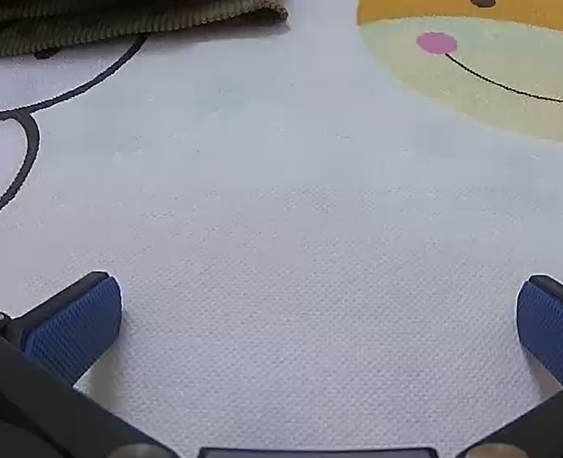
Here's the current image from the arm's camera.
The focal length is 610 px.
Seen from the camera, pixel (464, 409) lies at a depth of 13.5 centimeters.
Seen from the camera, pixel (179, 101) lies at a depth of 21.6 centimeters.
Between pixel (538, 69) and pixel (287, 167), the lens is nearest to pixel (287, 167).
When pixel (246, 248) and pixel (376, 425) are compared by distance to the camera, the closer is pixel (376, 425).
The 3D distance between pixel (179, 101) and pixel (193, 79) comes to 1.5 centimeters.
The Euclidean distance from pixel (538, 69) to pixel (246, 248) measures 14.5 centimeters.
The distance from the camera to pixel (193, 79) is 22.6 centimeters.
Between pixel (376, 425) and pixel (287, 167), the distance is 8.9 centimeters.
